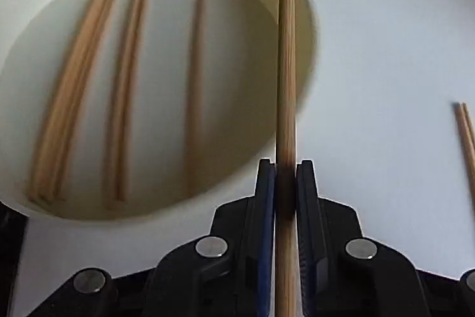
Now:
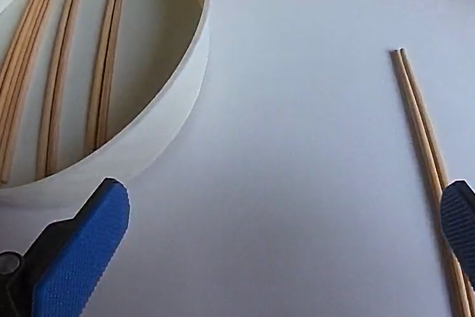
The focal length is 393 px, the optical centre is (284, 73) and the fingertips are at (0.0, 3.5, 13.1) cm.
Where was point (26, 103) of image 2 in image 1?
[87, 113]
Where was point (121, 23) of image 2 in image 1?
[207, 41]
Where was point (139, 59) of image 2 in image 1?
[226, 83]
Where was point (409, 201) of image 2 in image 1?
[466, 248]
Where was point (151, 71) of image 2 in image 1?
[239, 99]
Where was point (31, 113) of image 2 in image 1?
[93, 124]
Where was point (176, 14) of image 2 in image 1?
[257, 40]
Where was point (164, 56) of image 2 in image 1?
[251, 82]
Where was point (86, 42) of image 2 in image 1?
[168, 56]
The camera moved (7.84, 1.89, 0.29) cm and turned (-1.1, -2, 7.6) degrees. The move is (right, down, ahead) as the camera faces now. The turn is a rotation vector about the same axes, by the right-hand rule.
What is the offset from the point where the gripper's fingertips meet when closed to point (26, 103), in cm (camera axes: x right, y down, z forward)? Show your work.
Match in image 1: (87, 113)
Lens distortion: too large to triangulate
Depth by eye ≈ 27.4 cm
Right of the camera ≈ -21.3 cm
Down from the camera ≈ 2.5 cm
From the fingertips = (right, down, depth) − fingertips = (-21.3, 2.5, 27.4) − (0.0, 3.5, 13.1) = (-21.3, -1.0, 14.3) cm
Is that point where the fingertips would close? no
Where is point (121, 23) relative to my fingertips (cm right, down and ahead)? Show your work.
Match in image 1: (207, 41)
Lens distortion: too large to triangulate
Depth by eye ≈ 32.0 cm
Right of the camera ≈ -14.2 cm
Down from the camera ≈ -4.3 cm
From the fingertips = (right, down, depth) − fingertips = (-14.2, -4.3, 32.0) − (0.0, 3.5, 13.1) = (-14.2, -7.8, 18.9) cm
Is that point where the fingertips would close? no
